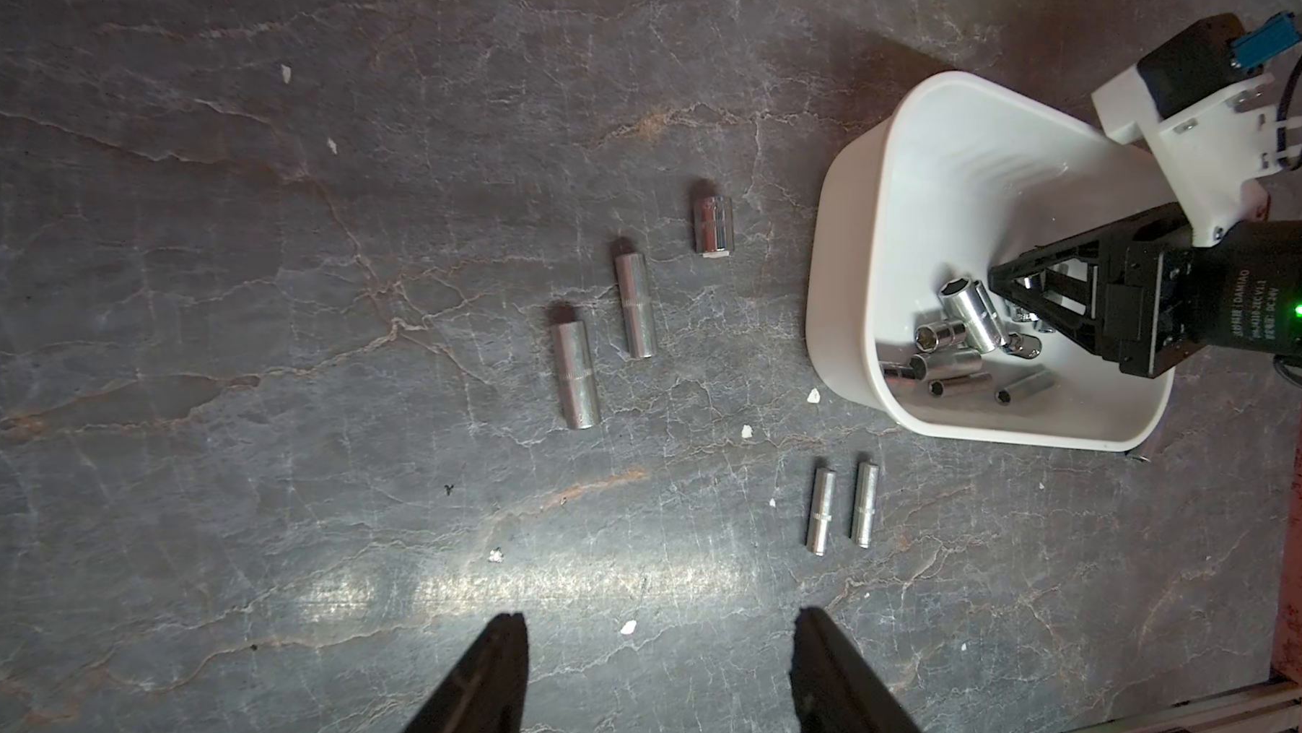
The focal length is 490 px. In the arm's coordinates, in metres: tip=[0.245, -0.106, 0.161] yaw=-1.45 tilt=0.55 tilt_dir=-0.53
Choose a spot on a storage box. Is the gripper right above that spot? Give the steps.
Storage box: at (960, 167)
Spot straight below the gripper: (549, 458)
Error right in the picture ≈ 0.250 m
Error up in the picture ≈ 0.153 m
Picture right, in the arm's axes = (cos(yaw), sin(yaw)) = (cos(-1.45), sin(-1.45)) = (0.121, -0.993)
Picture up, in the arm's axes = (-sin(yaw), cos(yaw)) = (0.993, 0.121)
Move = error right × picture right + error up × picture up = 0.250 × (0.121, -0.993) + 0.153 × (0.993, 0.121) = (0.182, -0.230) m
New position = tip + move = (0.245, -0.106) + (0.182, -0.230) = (0.427, -0.336) m
Length of the move = √(0.182² + (-0.230)²) = 0.293 m
Lined up (within 0.02 m)? 0.293 ≥ 0.02, so no
